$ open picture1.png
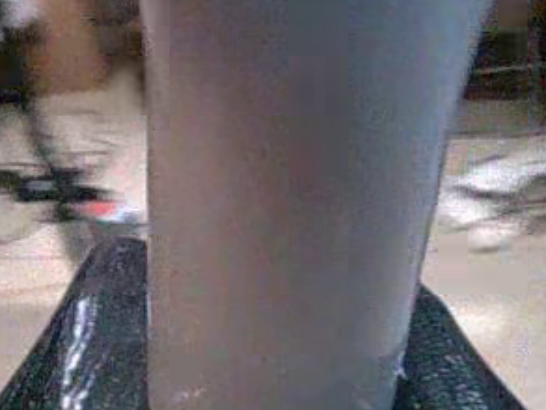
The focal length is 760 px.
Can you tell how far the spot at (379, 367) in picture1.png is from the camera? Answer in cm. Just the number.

5.9

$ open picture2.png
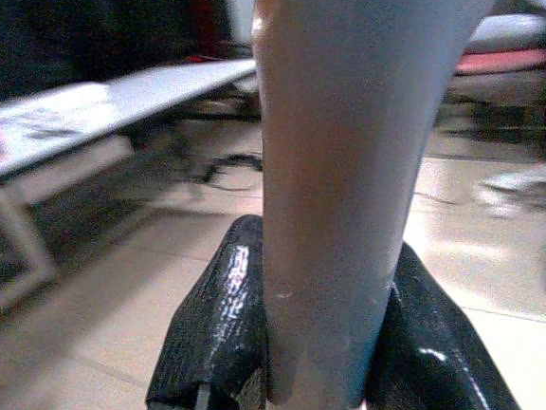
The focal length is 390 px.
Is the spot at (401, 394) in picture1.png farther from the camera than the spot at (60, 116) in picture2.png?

no

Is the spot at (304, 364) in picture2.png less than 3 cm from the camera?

no

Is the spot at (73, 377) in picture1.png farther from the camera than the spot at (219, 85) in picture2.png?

no

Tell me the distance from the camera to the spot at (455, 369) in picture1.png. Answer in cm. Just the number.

6.4

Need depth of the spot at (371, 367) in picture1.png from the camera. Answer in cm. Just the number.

5.8

